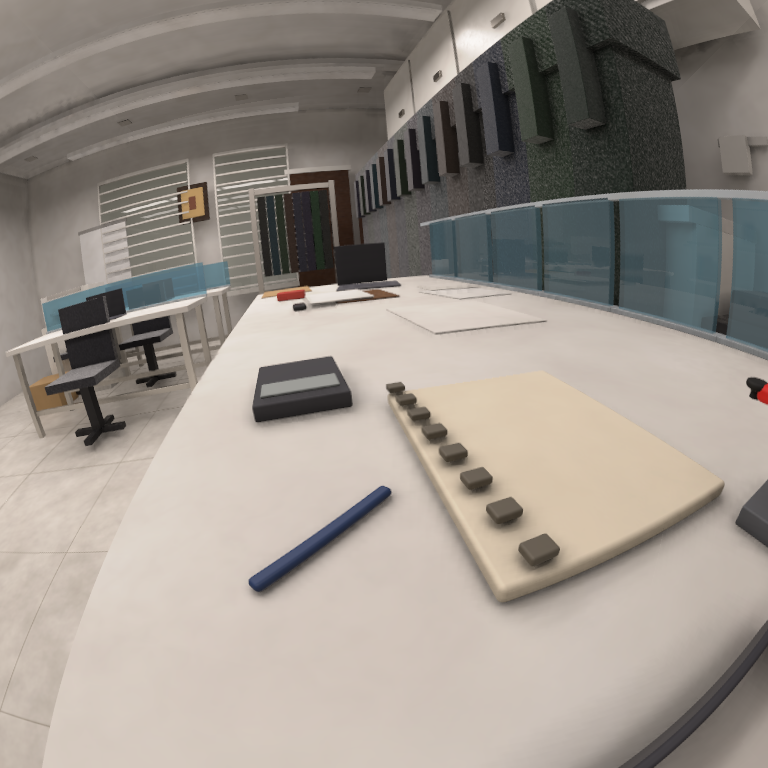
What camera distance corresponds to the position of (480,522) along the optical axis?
221mm

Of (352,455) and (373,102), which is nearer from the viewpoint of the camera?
(352,455)

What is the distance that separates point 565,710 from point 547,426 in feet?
0.847

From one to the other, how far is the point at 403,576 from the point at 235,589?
10.5 cm

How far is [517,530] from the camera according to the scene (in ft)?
0.687

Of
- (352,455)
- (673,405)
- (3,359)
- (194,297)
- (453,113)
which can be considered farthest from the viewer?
(3,359)

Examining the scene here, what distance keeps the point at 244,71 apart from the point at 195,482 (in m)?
4.289

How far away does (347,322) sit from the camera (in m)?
0.976

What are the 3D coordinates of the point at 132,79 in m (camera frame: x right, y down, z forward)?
(-2.564, -3.104, 2.256)

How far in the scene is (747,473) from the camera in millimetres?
220

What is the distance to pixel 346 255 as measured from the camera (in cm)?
192.2

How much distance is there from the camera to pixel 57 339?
6.387ft

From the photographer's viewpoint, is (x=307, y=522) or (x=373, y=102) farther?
(x=373, y=102)

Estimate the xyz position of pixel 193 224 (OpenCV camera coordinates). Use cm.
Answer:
(-261.3, -218.8, 432.9)

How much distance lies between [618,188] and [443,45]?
7.970 ft

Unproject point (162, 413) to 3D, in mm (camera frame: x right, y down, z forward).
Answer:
(-1672, 223, 2466)

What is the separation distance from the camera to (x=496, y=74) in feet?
3.685

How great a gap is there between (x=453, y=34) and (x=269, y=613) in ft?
10.936

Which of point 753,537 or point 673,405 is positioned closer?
point 753,537

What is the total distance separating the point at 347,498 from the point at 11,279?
6.306 meters

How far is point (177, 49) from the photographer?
2.053m

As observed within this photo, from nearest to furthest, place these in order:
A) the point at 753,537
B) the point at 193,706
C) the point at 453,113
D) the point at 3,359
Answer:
the point at 193,706
the point at 753,537
the point at 453,113
the point at 3,359

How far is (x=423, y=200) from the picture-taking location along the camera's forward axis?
226.5 cm
